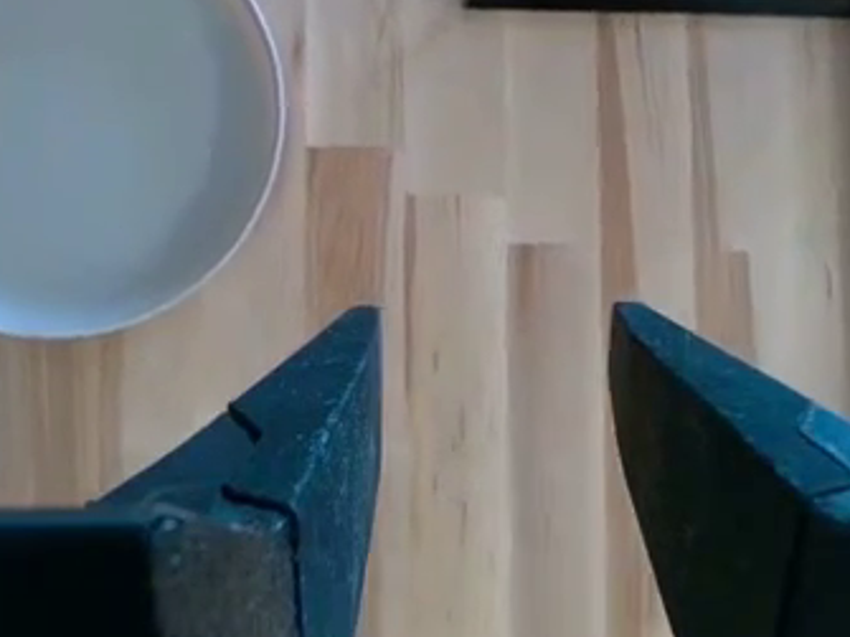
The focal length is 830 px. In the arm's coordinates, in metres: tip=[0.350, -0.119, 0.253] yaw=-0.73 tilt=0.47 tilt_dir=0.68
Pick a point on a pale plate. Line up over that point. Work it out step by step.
Pale plate: at (57, 85)
Going straight down, the gripper lands at: (398, 303)
Gap right in the picture ≈ -0.151 m
Gap up in the picture ≈ 0.094 m
Picture right, in the arm's axes = (cos(yaw), sin(yaw)) = (cos(-0.73), sin(-0.73)) = (0.745, -0.667)
Picture up, in the arm's axes = (-sin(yaw), cos(yaw)) = (0.667, 0.745)
Move = gap right × picture right + gap up × picture up = -0.151 × (0.745, -0.667) + 0.094 × (0.667, 0.745) = (-0.050, 0.171) m
Target = tip + move = (0.350, -0.119) + (-0.050, 0.171) = (0.300, 0.052) m
Distance to move = √((-0.050)² + 0.171²) = 0.178 m
Lined up already (within 0.02 m)? 0.178 ≥ 0.02, so no
